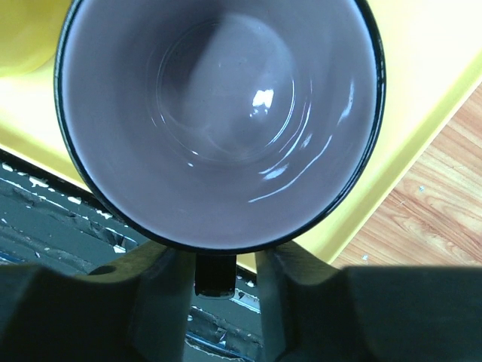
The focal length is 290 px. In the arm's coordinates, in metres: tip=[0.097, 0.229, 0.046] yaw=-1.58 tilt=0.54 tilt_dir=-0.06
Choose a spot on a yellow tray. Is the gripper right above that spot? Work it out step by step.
Yellow tray: pixel (432, 39)
Spot straight below the gripper: (226, 217)
Error right in the picture ≈ 0.109 m
Error up in the picture ≈ 0.088 m
Picture right, in the arm's axes = (cos(yaw), sin(yaw)) = (cos(-1.58), sin(-1.58)) = (-0.009, -1.000)
Picture up, in the arm's axes = (-sin(yaw), cos(yaw)) = (1.000, -0.009)
Move = error right * picture right + error up * picture up = 0.109 * (-0.009, -1.000) + 0.088 * (1.000, -0.009) = (0.087, -0.110) m
Target = tip + move = (0.097, 0.229) + (0.087, -0.110) = (0.184, 0.119) m
Distance to move = sqrt(0.087^2 + (-0.110)^2) = 0.140 m
Lined up (within 0.02 m)? 0.140 >= 0.02, so no
